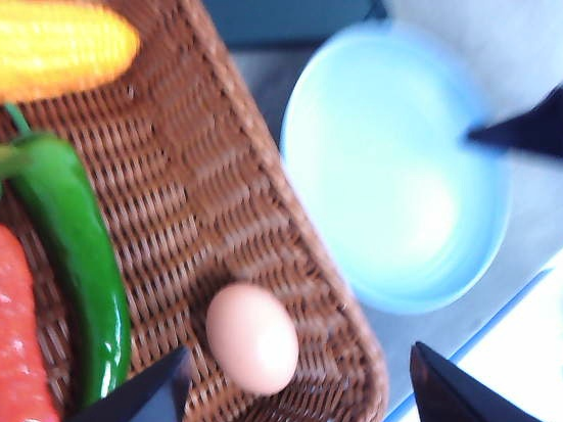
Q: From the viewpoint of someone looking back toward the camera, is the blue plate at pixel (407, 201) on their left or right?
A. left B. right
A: A. left
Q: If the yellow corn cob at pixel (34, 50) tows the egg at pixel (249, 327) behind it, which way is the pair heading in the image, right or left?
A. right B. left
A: B. left
